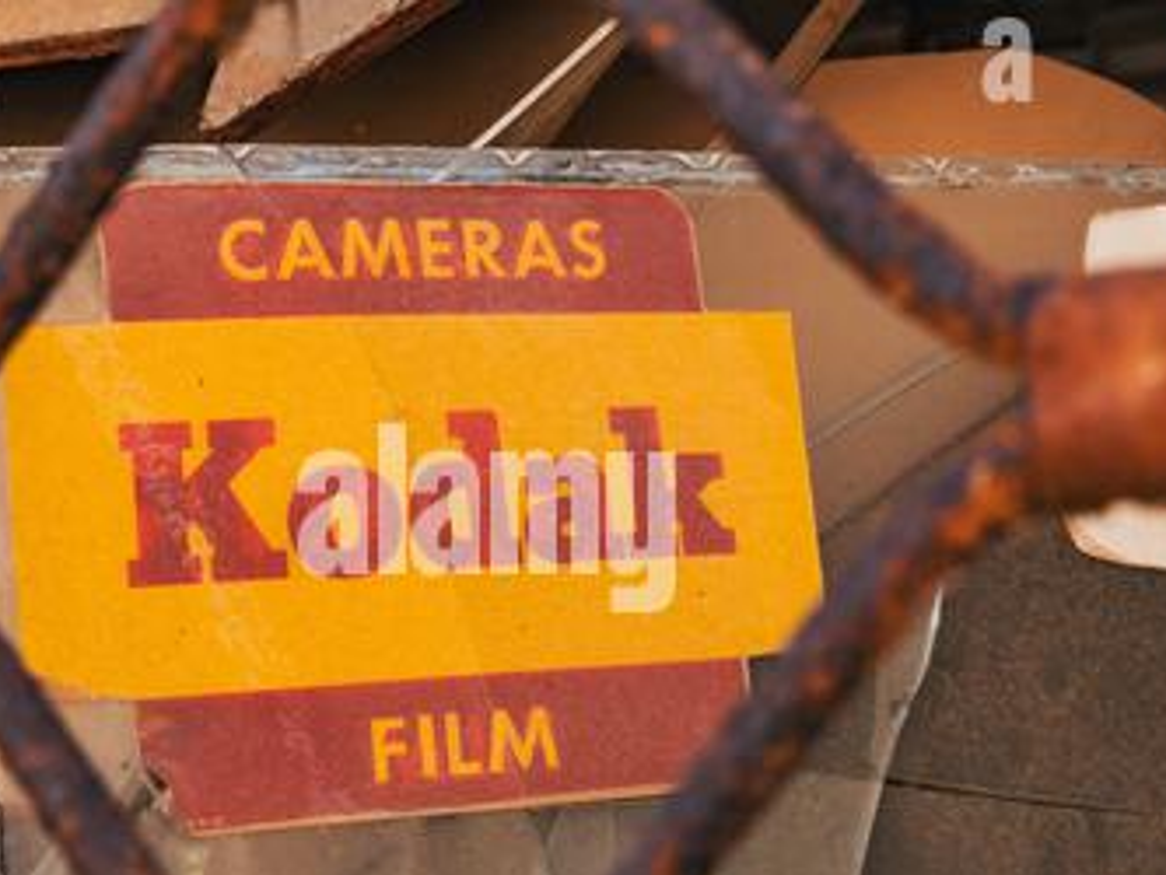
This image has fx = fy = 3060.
### Check whether the width of the kodak sign is under 10 cm. Answer yes or no.
No.

### farther from camera: the kodak sign or the rusted fence link at <761, 747>? Answer in a sentence.
The kodak sign is more distant.

